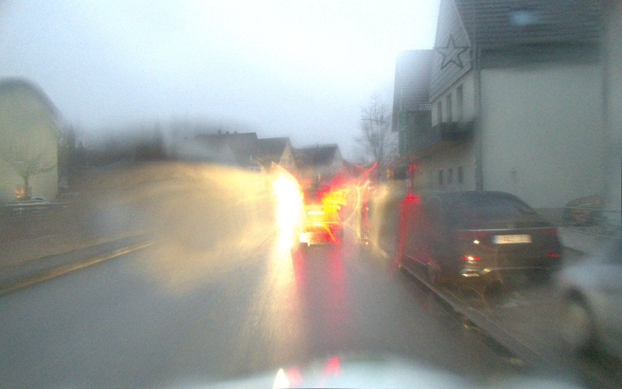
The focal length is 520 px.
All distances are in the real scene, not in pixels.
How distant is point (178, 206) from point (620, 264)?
759 inches

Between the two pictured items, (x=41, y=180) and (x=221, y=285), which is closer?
(x=221, y=285)

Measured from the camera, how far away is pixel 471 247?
756 centimetres

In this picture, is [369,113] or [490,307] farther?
[369,113]

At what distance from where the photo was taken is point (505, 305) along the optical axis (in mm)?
6999

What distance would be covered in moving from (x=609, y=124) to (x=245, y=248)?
987cm

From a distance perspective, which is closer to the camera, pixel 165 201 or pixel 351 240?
pixel 351 240

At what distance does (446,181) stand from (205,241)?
39.6ft

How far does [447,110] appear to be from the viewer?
2310 centimetres

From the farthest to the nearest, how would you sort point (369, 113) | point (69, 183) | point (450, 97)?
1. point (69, 183)
2. point (369, 113)
3. point (450, 97)

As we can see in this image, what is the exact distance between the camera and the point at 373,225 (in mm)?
19052

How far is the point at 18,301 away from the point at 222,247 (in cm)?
733

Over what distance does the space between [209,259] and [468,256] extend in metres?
6.72

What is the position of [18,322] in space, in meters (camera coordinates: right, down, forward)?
(-3.54, 1.48, 6.22)

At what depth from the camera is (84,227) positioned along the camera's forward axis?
12633 millimetres

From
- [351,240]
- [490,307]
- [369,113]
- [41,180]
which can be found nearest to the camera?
[490,307]

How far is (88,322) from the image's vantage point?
20.3ft

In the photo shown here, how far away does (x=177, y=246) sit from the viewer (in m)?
14.0

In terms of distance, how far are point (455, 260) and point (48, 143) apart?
45121 mm

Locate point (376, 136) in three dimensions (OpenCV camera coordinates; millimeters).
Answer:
(2836, -2427, 24424)

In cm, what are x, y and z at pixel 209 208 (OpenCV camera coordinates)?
(-556, 88, 2734)

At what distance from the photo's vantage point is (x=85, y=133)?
55348mm

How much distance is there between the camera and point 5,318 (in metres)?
6.27
